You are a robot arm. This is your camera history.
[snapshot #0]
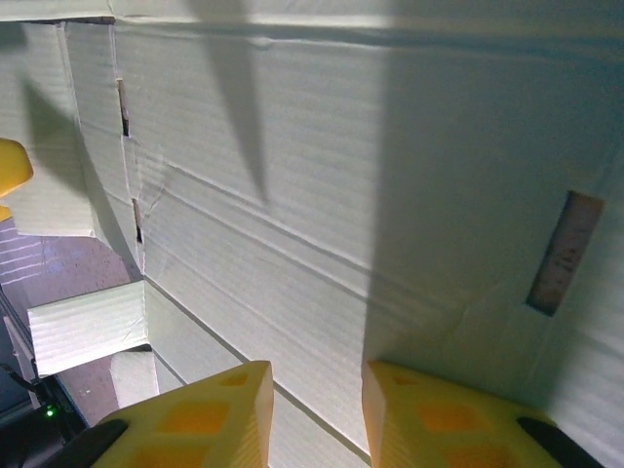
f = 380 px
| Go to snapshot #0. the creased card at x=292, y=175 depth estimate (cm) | 9.3 |
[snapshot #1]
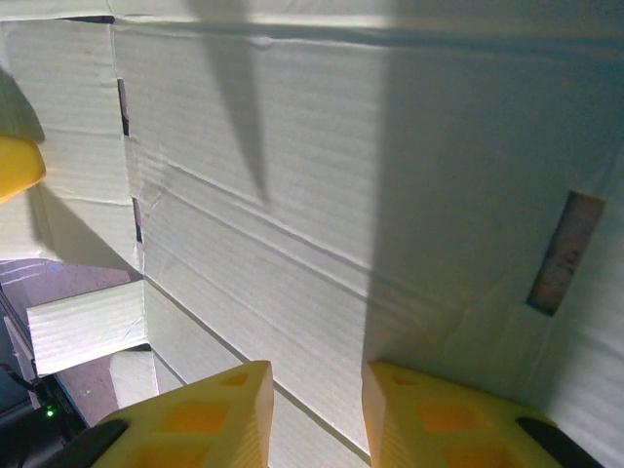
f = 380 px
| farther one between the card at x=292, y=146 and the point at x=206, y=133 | point at x=206, y=133 |
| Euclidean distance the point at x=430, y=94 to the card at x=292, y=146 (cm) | 3.5 |
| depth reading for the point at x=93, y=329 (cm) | 17.6 |
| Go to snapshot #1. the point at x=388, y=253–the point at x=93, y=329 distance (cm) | 15.7 |
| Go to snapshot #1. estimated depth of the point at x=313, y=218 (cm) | 9.2 |
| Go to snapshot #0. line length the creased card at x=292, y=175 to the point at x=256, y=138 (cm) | 1.5 |
